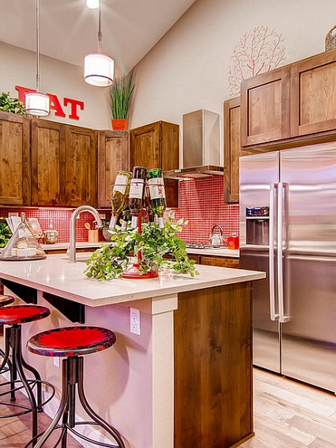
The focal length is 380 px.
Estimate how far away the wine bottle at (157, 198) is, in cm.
197.9
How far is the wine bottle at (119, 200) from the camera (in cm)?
204.3
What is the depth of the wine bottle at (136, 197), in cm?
197.9
